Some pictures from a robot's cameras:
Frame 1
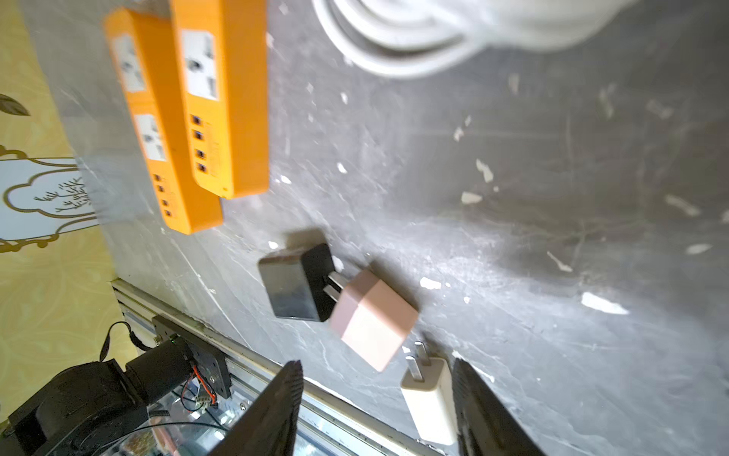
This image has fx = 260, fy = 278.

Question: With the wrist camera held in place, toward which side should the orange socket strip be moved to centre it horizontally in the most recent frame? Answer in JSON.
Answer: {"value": "right"}

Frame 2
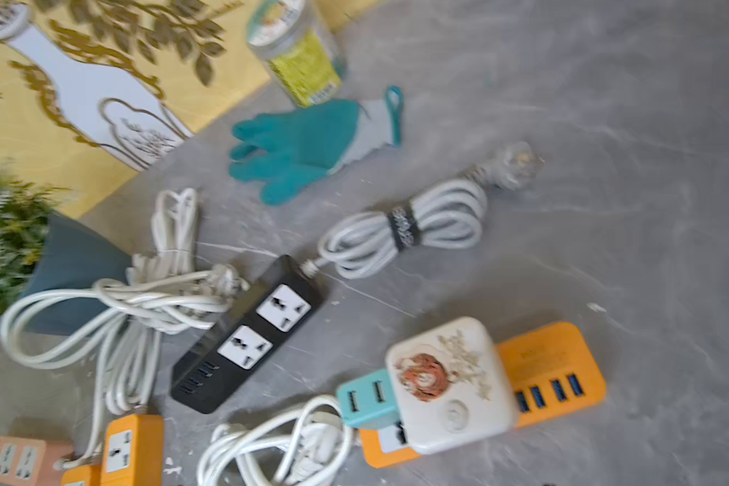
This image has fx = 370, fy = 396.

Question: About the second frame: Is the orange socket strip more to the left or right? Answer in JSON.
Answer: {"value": "right"}

